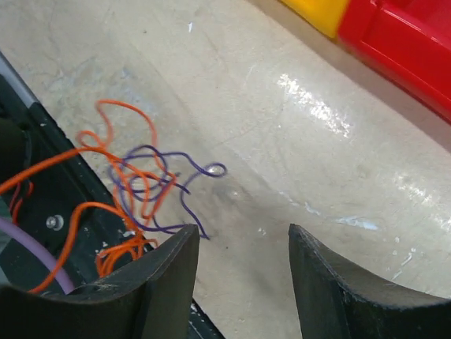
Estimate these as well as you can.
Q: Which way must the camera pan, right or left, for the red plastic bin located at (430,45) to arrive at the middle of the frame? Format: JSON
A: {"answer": "right"}
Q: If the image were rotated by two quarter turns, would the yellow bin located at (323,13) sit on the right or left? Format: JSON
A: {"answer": "left"}
